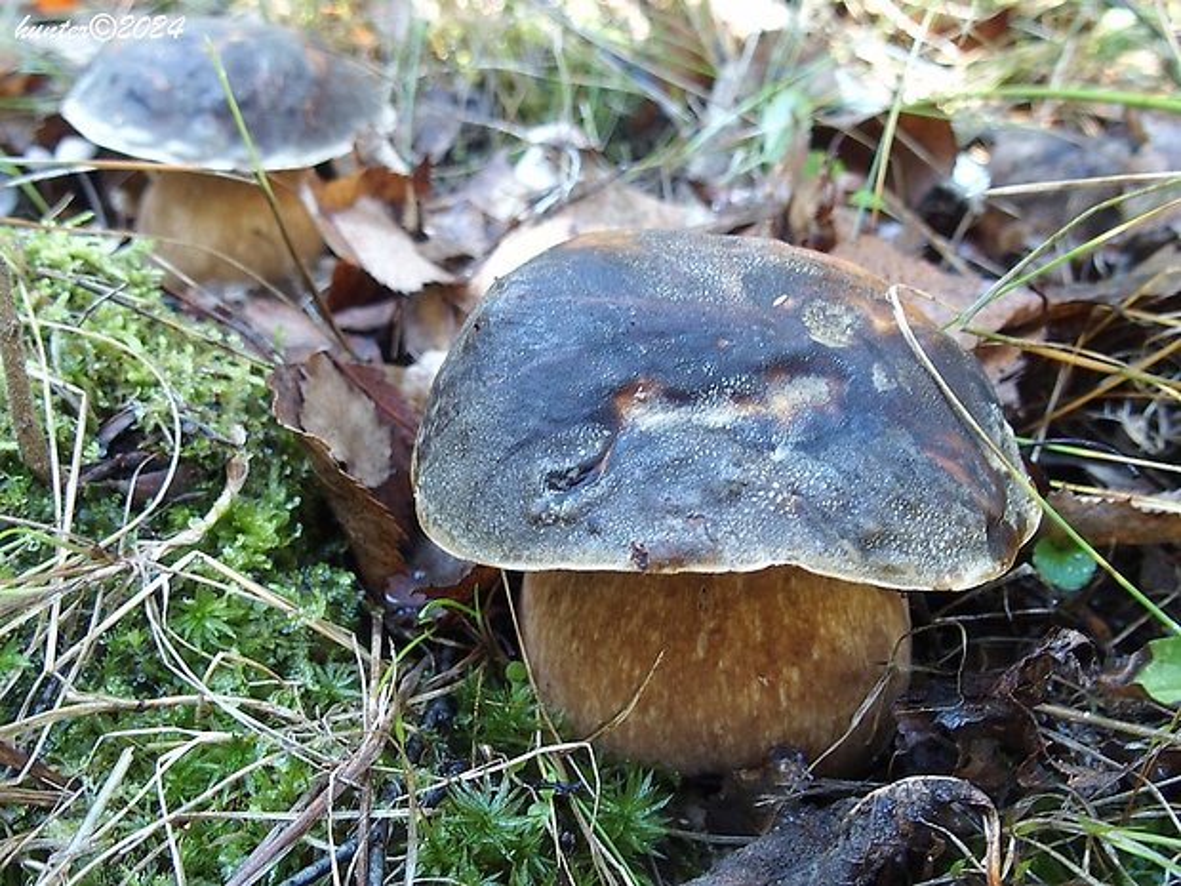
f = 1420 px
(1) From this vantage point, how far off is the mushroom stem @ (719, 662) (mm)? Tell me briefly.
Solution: I'd estimate 225 mm.
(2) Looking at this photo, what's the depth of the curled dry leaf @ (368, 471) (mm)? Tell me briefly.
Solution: Close to 266 mm.
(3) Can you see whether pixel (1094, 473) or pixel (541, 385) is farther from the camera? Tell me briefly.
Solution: Pixel (1094, 473) lies farther out.
